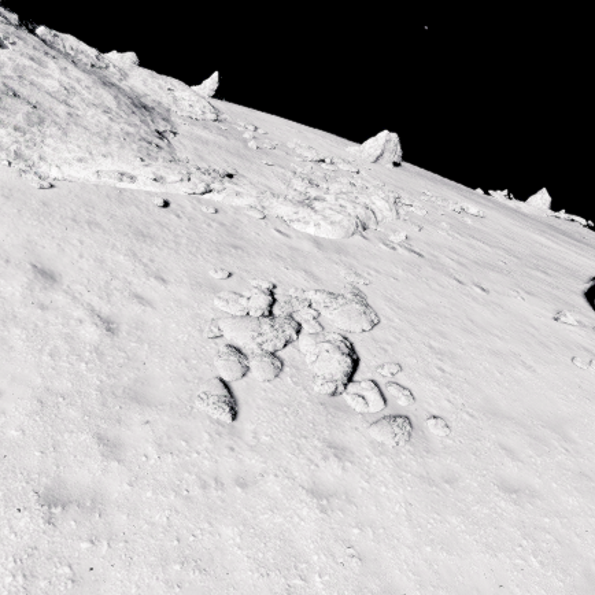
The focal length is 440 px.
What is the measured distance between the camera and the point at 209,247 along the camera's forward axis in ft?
45.3

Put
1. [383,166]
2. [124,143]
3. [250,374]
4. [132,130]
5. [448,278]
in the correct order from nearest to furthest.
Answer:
[250,374] < [448,278] < [124,143] < [132,130] < [383,166]

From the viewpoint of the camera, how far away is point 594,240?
47353 mm

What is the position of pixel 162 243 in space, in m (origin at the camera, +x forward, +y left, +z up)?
(13.24, 3.96, 1.52)

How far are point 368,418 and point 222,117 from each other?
28652 millimetres

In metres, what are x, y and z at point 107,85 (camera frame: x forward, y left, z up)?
(22.80, 9.17, 10.07)

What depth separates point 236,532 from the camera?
650 centimetres

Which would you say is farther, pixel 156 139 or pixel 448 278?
pixel 156 139

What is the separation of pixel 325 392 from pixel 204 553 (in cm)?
405

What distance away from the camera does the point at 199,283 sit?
12.0 metres

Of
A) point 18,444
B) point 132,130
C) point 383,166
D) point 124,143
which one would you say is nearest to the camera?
point 18,444

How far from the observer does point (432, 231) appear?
2186 cm

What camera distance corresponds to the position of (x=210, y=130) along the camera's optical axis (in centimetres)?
2705

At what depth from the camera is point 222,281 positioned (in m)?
12.4

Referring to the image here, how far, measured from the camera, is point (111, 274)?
1122 cm

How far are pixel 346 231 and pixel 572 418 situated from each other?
10117 millimetres

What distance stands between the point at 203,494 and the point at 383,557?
3155 millimetres

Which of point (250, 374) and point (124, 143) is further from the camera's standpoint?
point (124, 143)

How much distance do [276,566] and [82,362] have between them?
532cm

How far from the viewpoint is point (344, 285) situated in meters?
14.0

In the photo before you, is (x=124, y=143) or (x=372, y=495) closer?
(x=372, y=495)

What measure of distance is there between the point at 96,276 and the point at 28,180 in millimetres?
5640

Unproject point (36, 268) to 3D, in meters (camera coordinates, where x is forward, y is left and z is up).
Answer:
(10.60, 6.18, 0.64)
